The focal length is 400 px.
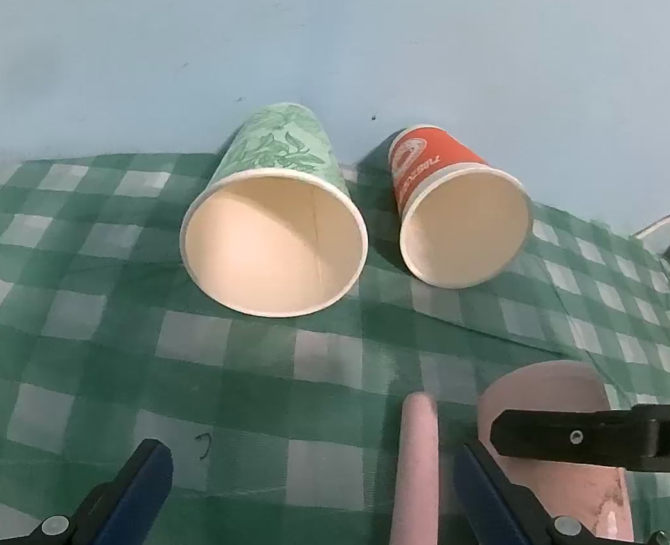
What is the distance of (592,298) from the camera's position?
0.989 feet

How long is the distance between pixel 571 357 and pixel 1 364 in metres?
0.359

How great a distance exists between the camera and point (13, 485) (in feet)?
0.367

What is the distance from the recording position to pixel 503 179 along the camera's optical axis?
209 millimetres

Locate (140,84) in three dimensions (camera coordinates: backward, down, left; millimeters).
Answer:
(-242, -144, 137)

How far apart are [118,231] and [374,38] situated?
214 millimetres

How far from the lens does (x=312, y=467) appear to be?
0.159 metres

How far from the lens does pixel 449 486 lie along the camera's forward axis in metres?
0.167

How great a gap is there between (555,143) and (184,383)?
1.164 feet

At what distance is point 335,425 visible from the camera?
0.573ft

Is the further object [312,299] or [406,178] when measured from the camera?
[406,178]

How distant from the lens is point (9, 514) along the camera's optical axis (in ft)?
0.338

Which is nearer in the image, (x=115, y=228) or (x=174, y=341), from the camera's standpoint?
(x=174, y=341)

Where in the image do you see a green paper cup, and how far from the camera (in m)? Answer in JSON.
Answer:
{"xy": [277, 234], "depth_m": 0.235}

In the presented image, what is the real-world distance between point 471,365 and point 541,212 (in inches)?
9.02

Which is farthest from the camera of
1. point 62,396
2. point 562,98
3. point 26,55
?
point 562,98

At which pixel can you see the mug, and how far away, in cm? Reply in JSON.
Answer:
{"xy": [551, 395], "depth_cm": 14.3}

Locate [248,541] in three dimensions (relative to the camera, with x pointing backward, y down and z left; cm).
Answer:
(-13.0, 10.7, 3.4)

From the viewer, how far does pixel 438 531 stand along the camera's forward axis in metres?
0.151

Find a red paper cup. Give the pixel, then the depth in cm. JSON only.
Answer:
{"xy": [461, 221], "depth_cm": 25.7}
